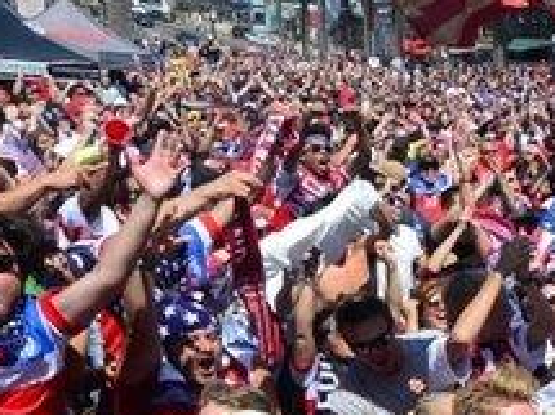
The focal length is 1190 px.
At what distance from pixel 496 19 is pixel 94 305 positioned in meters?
2.16

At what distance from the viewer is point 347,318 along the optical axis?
462 cm

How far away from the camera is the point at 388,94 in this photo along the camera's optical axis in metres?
25.9

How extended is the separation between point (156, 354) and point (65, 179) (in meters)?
1.53

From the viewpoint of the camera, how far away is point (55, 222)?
7111mm

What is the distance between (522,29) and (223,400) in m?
55.2

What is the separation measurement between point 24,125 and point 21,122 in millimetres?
304

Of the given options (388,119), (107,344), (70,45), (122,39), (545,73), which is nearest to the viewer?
(107,344)

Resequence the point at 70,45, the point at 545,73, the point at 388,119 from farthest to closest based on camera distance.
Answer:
the point at 545,73 → the point at 70,45 → the point at 388,119

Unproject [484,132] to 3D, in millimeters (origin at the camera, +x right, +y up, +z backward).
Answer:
(2935, 1070, -16814)

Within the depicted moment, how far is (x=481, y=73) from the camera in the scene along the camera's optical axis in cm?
3807

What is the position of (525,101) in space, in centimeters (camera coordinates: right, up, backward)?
(513, 220, -2445)

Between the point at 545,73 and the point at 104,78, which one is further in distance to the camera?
the point at 545,73

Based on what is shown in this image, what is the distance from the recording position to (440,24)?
4964mm

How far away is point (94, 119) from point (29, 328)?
273 inches

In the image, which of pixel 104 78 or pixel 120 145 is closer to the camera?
pixel 120 145

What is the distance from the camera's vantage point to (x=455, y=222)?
6.98 meters

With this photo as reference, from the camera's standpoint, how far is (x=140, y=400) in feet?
14.4

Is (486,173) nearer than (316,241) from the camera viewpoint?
No

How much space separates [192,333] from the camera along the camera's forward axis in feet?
15.5

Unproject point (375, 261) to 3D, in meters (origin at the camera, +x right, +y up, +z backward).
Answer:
(0.53, -0.29, -6.46)

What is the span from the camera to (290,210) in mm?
8156

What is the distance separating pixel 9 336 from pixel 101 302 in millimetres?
308
